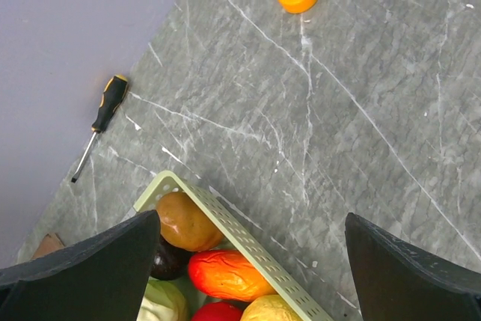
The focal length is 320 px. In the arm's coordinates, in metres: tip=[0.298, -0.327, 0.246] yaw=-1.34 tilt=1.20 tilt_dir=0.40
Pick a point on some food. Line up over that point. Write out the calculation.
Food: at (189, 231)
Spot straight below the gripper: (343, 252)
Error right in the picture: about -0.148 m
Error up in the picture: about 0.018 m
Picture right, in the arm's axes = (cos(yaw), sin(yaw)) = (cos(-1.34), sin(-1.34)) = (0.229, -0.973)
Picture up, in the arm's axes = (-sin(yaw), cos(yaw)) = (0.973, 0.229)
Move = error right * picture right + error up * picture up = -0.148 * (0.229, -0.973) + 0.018 * (0.973, 0.229) = (-0.016, 0.148) m
Target = tip + move = (0.298, -0.327) + (-0.016, 0.148) = (0.282, -0.179) m
Length of the move = sqrt((-0.016)^2 + 0.148^2) = 0.149 m
Lined up before the move (within 0.02 m)? 0.149 >= 0.02, so no
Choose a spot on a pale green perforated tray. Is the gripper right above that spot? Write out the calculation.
Pale green perforated tray: at (167, 183)
Spot straight below the gripper: (343, 252)
Error right in the picture: about -0.183 m
Error up in the picture: about 0.074 m
Picture right, in the arm's axes = (cos(yaw), sin(yaw)) = (cos(-1.34), sin(-1.34)) = (0.229, -0.973)
Picture up, in the arm's axes = (-sin(yaw), cos(yaw)) = (0.973, 0.229)
Move = error right * picture right + error up * picture up = -0.183 * (0.229, -0.973) + 0.074 * (0.973, 0.229) = (0.030, 0.195) m
Target = tip + move = (0.298, -0.327) + (0.030, 0.195) = (0.328, -0.132) m
Length of the move = sqrt(0.030^2 + 0.195^2) = 0.197 m
Lined up (within 0.02 m)? 0.197 >= 0.02, so no
